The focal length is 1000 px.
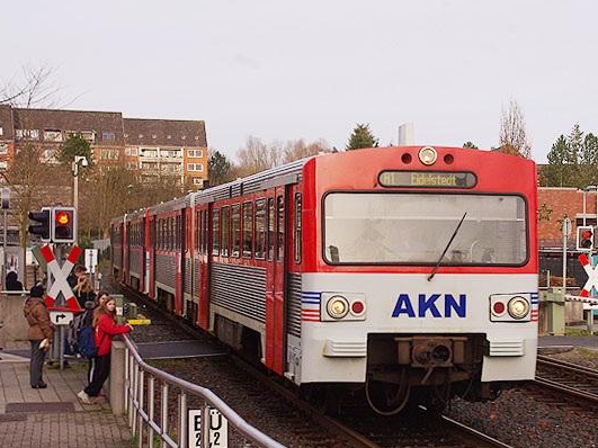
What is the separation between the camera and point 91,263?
31.7 metres

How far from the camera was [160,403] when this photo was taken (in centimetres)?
889

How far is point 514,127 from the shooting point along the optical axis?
59.0m

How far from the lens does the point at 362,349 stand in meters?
10.0

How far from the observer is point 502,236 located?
34.8 ft

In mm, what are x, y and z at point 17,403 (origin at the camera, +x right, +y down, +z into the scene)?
(-3619, 2311, 12980)

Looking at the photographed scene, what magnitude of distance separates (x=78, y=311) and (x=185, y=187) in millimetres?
63658

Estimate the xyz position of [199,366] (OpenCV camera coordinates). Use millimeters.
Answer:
(-1689, 2431, 17106)

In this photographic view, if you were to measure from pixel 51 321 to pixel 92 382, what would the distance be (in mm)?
2857

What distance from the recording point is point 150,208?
93.9 feet

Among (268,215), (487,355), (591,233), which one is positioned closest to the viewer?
(487,355)

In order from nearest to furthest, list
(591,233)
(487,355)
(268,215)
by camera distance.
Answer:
(487,355) < (268,215) < (591,233)

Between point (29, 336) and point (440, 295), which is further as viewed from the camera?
point (29, 336)

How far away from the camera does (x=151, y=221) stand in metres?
28.1

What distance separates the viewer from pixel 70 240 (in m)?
15.9

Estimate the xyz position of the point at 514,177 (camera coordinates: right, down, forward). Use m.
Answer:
(2.31, -0.50, 10.70)

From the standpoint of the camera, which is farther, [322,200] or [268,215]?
[268,215]

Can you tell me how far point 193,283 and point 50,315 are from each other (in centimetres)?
447

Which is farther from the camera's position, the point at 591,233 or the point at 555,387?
the point at 591,233

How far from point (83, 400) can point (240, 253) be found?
2.97 metres

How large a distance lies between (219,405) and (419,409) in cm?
668

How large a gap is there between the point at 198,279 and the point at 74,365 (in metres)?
2.67

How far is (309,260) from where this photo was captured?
10.3m
